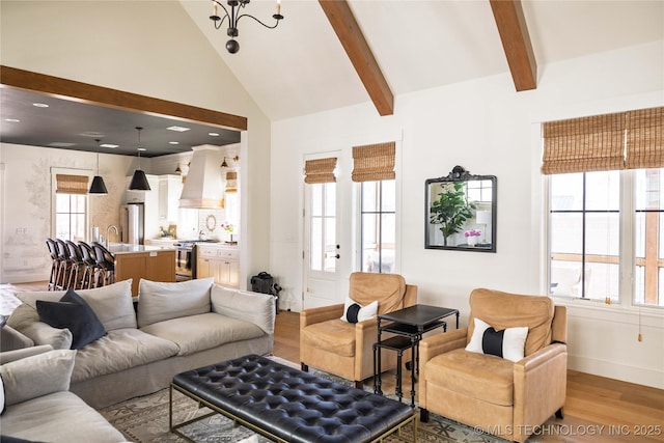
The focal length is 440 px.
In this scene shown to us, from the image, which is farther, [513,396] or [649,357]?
[649,357]

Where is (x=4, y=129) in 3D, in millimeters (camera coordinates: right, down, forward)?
(-5557, -1568, 7543)

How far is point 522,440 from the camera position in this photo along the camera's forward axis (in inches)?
103

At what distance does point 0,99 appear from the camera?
563 cm

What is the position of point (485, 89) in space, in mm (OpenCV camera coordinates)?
(1581, -1361, 4590)

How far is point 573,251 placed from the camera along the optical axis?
4188mm

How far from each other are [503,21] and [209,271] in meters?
6.59

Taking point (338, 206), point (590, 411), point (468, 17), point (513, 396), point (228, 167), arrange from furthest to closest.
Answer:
point (228, 167) > point (338, 206) > point (468, 17) > point (590, 411) > point (513, 396)

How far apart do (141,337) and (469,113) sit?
381 cm

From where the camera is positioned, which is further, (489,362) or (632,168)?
(632,168)

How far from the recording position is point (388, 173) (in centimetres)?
536

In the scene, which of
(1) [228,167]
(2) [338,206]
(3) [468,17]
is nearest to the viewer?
(3) [468,17]

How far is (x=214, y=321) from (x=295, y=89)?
11.0 ft

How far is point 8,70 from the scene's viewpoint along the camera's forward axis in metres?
4.18

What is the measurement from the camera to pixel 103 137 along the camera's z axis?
8.25 meters

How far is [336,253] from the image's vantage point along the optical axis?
5977 mm

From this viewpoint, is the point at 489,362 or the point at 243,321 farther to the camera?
the point at 243,321

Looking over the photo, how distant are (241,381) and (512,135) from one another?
3.42m

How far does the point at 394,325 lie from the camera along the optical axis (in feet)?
11.9

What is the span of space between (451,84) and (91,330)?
4155 mm

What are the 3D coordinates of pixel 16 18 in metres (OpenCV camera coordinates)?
(-2.98, -1.92, 4.20)

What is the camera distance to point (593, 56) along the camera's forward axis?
3945 millimetres

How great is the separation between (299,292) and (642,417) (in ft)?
14.0
